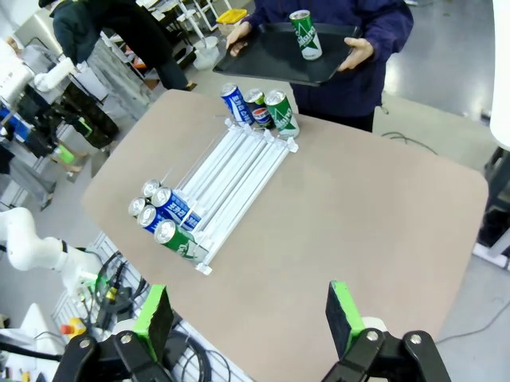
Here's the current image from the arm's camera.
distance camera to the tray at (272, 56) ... 687 mm
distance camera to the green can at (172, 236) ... 543 mm
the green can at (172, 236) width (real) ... 46 mm
